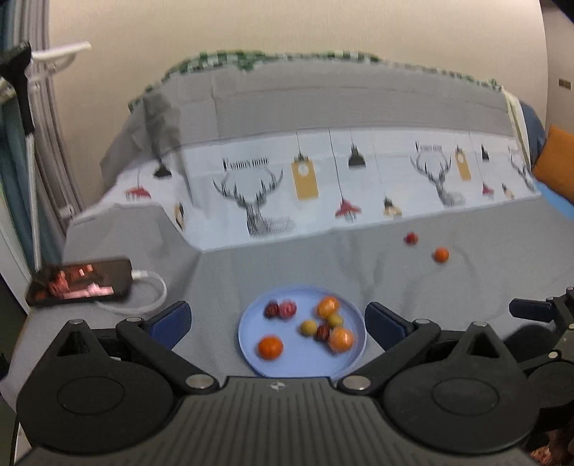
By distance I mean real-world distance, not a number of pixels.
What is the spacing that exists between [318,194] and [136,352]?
71.2cm

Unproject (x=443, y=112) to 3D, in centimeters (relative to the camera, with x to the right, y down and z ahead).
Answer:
(61.8, -47.7, 78.3)

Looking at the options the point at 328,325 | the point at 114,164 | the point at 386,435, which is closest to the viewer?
the point at 386,435

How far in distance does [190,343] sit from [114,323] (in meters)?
0.158

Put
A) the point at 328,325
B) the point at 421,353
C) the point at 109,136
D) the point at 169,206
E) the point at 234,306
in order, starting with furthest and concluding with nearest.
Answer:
the point at 109,136 > the point at 169,206 > the point at 234,306 > the point at 328,325 > the point at 421,353

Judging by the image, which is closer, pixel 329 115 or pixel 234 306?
pixel 234 306

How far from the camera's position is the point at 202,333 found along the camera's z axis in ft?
1.364

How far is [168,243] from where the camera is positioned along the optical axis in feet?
1.578

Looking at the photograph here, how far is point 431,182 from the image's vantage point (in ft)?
2.584

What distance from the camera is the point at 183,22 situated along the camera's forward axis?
640 millimetres

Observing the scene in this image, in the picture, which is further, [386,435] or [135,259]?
[135,259]

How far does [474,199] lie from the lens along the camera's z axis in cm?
77.8

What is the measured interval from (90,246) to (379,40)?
113.6 centimetres

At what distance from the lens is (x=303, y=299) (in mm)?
481

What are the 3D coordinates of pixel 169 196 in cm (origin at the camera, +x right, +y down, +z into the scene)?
(-26.4, -10.3, 60.0)

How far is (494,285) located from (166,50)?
3.868 feet

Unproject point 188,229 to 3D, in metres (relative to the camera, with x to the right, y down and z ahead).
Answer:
(-0.225, -0.023, 0.635)

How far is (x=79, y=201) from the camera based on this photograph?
33.65 inches

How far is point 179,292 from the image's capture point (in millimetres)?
454

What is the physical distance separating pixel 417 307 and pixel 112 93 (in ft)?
3.654

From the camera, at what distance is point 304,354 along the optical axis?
385 millimetres

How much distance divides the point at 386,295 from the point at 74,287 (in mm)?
523

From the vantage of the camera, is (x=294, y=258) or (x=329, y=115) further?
(x=329, y=115)
